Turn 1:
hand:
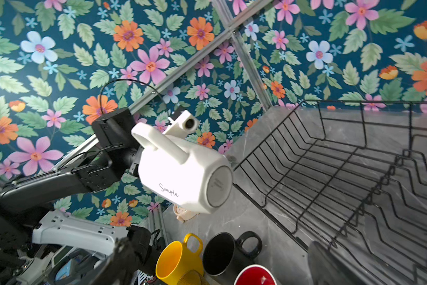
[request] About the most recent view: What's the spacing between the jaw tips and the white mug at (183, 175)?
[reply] 10.6 cm
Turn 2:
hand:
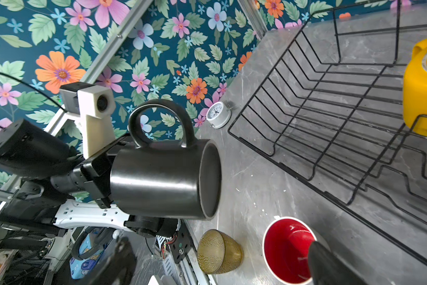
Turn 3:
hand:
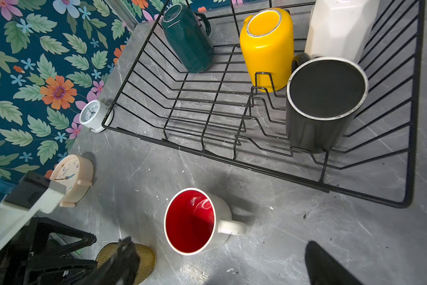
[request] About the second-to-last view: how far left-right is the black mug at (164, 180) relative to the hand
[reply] 4.8 cm left
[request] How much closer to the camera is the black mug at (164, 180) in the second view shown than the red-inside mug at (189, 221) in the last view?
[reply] 15.2 cm
